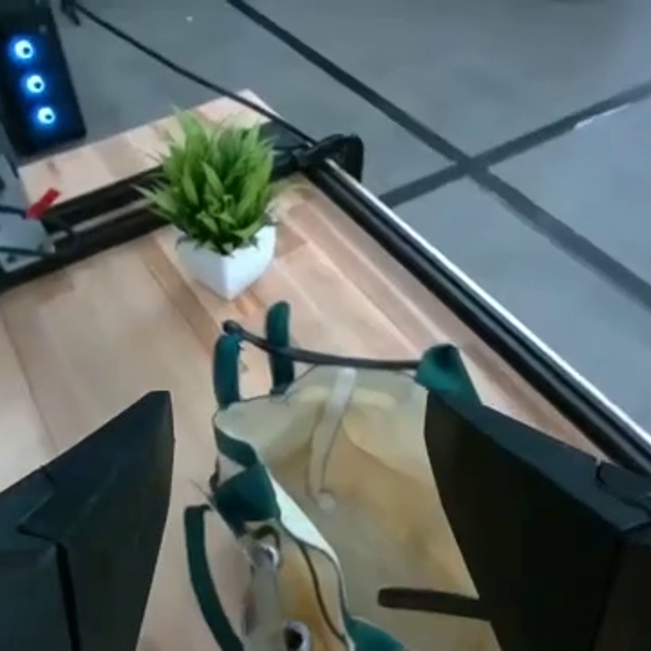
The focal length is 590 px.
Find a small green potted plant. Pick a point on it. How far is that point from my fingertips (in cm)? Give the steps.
Where the fingertips would meet: pixel (314, 423), depth ≈ 10.9 cm
Small green potted plant: pixel (210, 192), depth ≈ 44.7 cm
Forward = object depth - fingertip depth = 44.7 - 10.9 = 33.8 cm
Right of the fingertips ≈ -4.6 cm
Down from the fingertips ≈ -11.8 cm
Distance = √(forward² + right² + down²) = √(33.8² + (-4.6)² + (-11.8)²) = 36.1 cm
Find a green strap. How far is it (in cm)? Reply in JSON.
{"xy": [283, 367], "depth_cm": 32.0}
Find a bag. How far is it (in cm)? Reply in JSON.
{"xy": [322, 498], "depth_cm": 39.9}
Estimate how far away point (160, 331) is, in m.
0.518
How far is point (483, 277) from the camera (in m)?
1.691
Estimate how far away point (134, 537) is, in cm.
8.0
